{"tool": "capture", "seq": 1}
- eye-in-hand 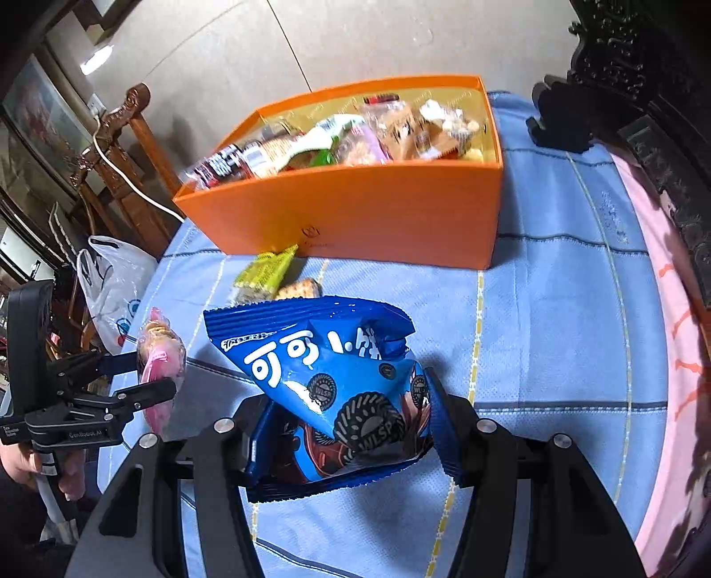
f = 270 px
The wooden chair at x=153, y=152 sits 38.9 cm from the camera.
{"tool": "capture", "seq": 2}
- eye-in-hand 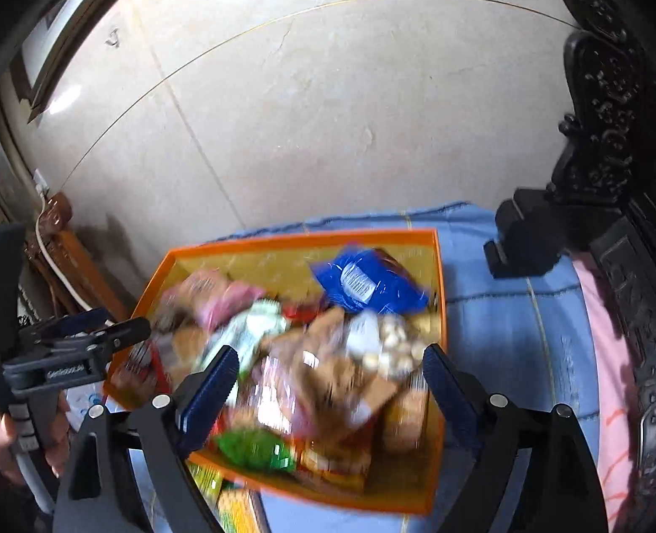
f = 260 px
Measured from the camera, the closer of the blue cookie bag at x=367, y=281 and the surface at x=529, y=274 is the blue cookie bag at x=367, y=281.
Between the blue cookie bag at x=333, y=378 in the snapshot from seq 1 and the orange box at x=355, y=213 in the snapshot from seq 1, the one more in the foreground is the blue cookie bag.
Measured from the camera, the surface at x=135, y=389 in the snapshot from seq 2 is 19.6 cm away.
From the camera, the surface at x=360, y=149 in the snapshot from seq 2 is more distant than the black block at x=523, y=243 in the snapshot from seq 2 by 6.2 cm.
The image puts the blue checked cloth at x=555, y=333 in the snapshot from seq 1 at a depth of 18.5 cm.
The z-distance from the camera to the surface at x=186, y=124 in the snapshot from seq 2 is 28.4 cm.
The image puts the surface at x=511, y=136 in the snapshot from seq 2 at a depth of 22.7 cm.
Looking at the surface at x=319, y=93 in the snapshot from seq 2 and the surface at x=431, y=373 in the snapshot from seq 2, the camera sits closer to the surface at x=431, y=373 in the snapshot from seq 2.
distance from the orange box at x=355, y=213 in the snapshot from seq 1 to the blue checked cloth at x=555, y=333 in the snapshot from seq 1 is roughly 19.6 cm
